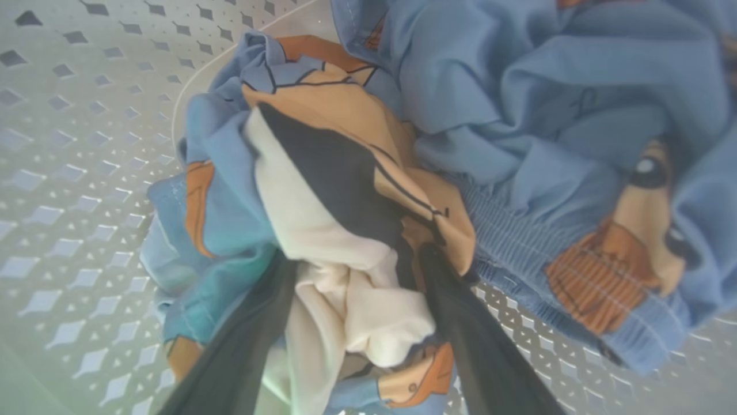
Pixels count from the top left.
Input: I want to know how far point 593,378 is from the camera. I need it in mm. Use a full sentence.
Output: Point 593,378 sits 141 mm from the camera.
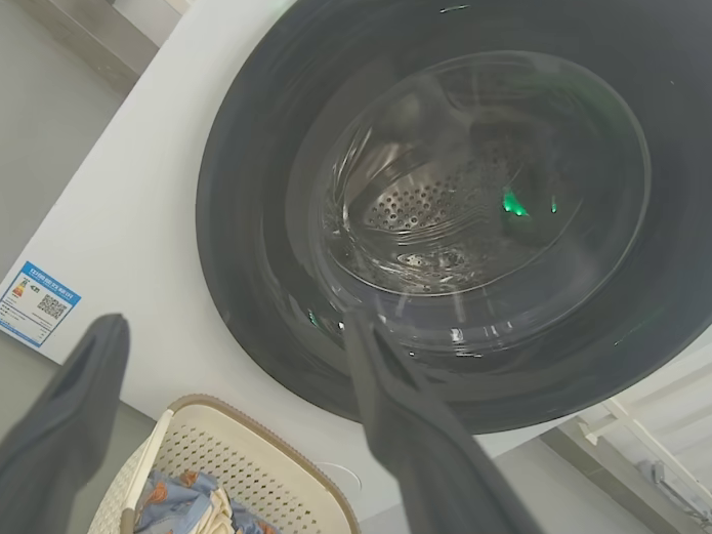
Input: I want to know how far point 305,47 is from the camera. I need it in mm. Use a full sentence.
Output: Point 305,47 sits 338 mm from the camera.
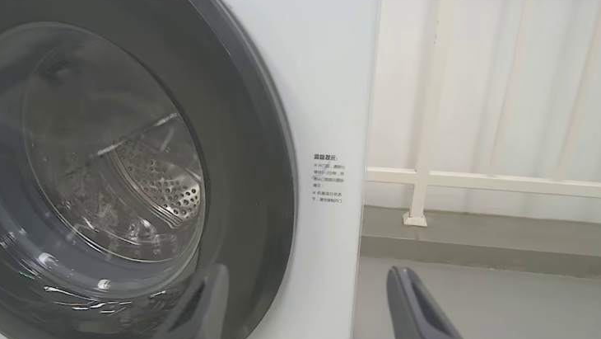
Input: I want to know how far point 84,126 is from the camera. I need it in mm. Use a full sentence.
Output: Point 84,126 sits 443 mm from the camera.
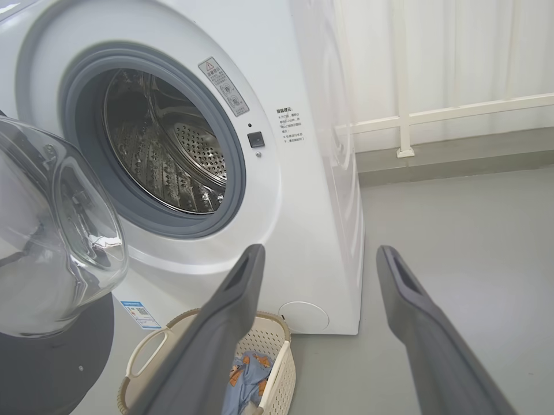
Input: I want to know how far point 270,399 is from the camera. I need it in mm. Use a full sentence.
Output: Point 270,399 sits 402 mm from the camera.
